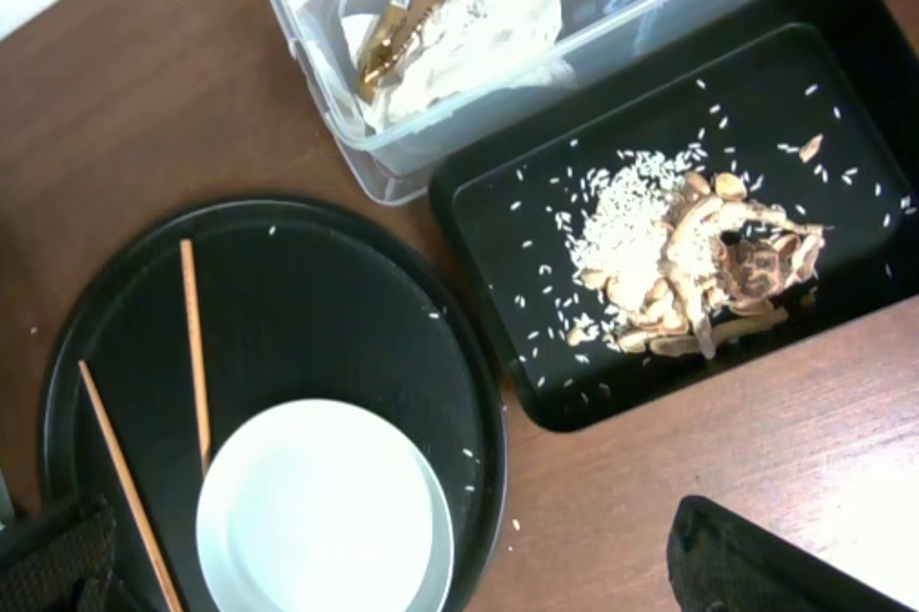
* **the black rectangular tray located at 814,35 left-right offset relative to the gripper:** right by 26 centimetres
* **Wrist image vertical direction from the tool axis for the black rectangular tray located at 814,35:** up
* **jaw tips to the black rectangular tray located at 814,35 forward along the tool axis:** 33 centimetres
